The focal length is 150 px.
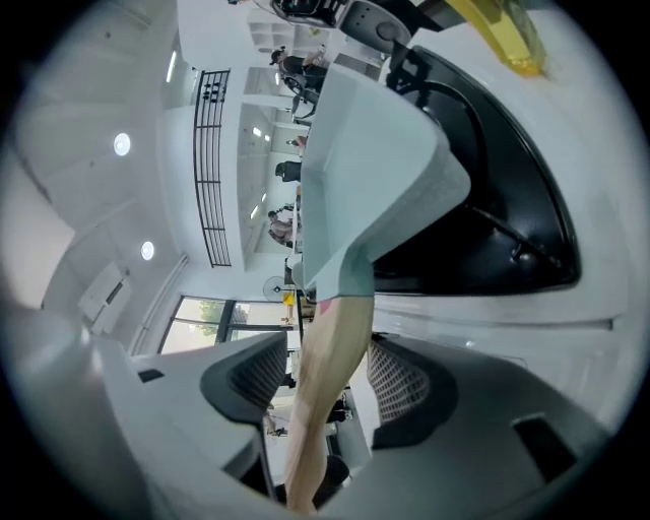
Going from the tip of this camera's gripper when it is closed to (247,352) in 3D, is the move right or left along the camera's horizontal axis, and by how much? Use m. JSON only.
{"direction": "left", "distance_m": 0.034}

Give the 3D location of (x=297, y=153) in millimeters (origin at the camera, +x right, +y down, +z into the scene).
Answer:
(-901, -3188, 4190)

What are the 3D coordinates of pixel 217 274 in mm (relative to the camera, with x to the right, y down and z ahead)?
(-3830, 639, 4751)

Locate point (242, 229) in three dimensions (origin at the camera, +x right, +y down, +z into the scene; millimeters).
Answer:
(-2681, -885, 4504)

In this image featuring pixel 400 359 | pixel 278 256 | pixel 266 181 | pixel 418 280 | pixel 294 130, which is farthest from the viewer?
pixel 278 256

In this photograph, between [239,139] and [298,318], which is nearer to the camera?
[298,318]

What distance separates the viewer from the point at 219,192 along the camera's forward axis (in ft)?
11.781

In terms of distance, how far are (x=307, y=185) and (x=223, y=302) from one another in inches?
215.42

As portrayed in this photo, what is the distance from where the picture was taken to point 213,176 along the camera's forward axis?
3.311 metres

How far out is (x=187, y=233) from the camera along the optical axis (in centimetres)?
398.4

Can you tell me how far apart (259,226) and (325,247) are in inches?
236.50

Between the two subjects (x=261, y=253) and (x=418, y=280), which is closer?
(x=418, y=280)

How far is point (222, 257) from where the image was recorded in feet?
15.664

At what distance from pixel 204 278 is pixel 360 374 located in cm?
603.5

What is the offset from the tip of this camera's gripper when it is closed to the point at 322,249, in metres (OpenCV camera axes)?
(0.003, -0.061, 0.058)

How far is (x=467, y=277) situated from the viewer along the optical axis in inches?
2.51

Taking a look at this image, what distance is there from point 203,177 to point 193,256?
2.858 metres

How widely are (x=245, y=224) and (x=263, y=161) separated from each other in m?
2.146

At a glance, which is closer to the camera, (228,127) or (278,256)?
(228,127)

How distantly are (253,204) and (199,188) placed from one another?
1.777 m

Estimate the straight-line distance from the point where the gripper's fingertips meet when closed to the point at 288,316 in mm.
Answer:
4805

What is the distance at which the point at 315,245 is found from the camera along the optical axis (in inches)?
6.51

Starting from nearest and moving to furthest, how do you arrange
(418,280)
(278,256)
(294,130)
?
(418,280)
(294,130)
(278,256)

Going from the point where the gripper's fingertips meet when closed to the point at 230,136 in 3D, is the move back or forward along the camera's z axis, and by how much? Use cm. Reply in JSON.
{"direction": "forward", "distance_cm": 273.6}

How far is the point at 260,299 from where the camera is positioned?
4.668m

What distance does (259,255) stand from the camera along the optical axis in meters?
5.578

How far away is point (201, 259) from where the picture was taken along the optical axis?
15.144 feet
